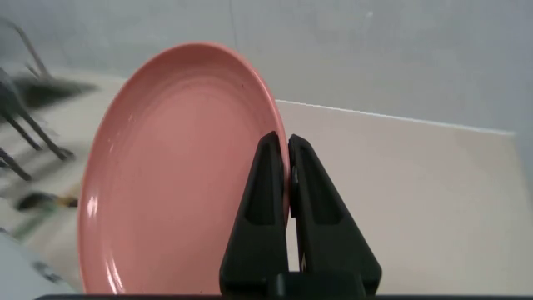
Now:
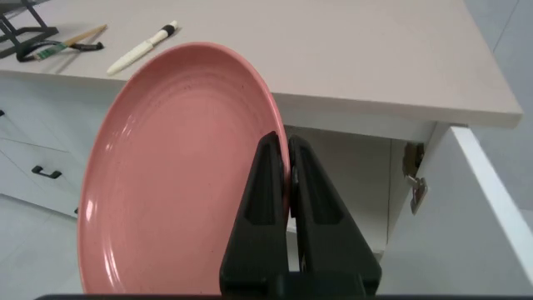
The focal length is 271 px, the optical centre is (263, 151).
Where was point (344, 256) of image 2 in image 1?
on the gripper
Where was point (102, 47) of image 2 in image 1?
hidden
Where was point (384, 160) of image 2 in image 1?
out of view
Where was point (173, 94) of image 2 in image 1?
moved
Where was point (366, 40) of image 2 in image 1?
out of view
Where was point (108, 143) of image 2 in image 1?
moved
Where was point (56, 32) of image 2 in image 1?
[68, 156]
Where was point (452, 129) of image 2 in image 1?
out of view
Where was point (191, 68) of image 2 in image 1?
moved
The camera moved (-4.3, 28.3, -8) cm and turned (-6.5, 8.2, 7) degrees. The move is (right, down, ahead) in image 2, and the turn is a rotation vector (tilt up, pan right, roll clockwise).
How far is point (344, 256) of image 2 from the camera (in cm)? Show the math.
Match in image 1: it moves with the camera, so can't triangulate
Depth ~ 7.0 cm
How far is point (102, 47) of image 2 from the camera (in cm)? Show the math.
Match in image 1: hidden, so can't triangulate
Depth ~ 48.1 cm
